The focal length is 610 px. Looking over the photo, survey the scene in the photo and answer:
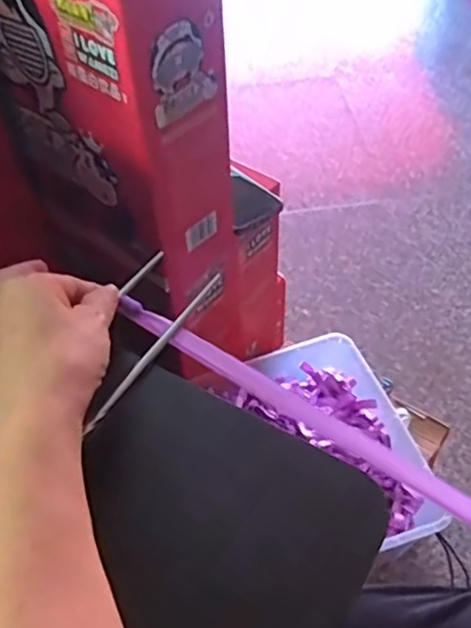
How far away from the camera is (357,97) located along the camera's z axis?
6.874ft

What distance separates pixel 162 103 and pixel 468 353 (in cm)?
101.1

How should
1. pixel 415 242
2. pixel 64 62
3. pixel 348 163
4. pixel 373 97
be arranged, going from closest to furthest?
pixel 64 62 < pixel 415 242 < pixel 348 163 < pixel 373 97

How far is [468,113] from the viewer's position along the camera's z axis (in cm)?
201.0

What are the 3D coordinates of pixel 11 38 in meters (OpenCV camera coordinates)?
(-0.198, -0.240, 0.581)

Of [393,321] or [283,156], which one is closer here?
[393,321]

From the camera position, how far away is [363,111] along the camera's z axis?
2039mm

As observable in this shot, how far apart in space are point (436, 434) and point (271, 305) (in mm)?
336

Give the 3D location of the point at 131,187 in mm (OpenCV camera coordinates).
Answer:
(-96, -114, 588)

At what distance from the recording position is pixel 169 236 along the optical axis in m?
0.624

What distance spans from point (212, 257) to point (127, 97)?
22.1 centimetres

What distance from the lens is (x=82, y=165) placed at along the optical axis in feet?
2.044

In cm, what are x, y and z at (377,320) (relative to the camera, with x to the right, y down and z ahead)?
(32.4, 2.0, 139.8)

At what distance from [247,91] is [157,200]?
5.498 ft

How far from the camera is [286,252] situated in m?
1.567

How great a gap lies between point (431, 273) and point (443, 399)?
14.99 inches

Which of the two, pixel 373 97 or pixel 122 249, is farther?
pixel 373 97

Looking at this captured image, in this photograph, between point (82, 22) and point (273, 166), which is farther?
point (273, 166)

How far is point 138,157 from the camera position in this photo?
54.5cm

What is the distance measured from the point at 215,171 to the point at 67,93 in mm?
149

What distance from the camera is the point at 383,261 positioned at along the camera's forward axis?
5.108 feet

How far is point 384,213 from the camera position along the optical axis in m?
1.698

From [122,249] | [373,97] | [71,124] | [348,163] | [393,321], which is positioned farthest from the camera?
[373,97]
